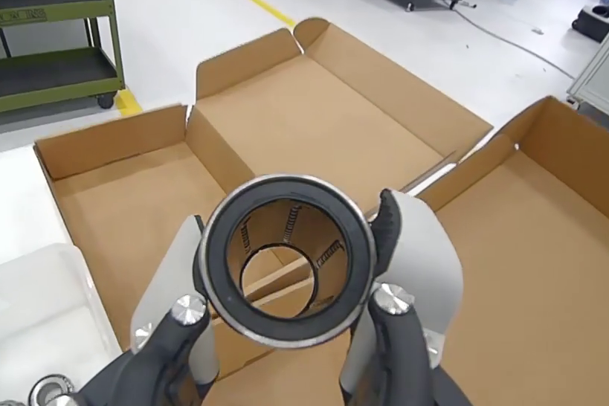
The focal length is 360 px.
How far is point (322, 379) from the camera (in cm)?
35.2
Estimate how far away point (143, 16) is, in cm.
207.6
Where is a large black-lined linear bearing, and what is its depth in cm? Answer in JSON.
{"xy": [304, 216], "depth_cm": 11.1}
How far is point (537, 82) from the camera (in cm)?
232.2
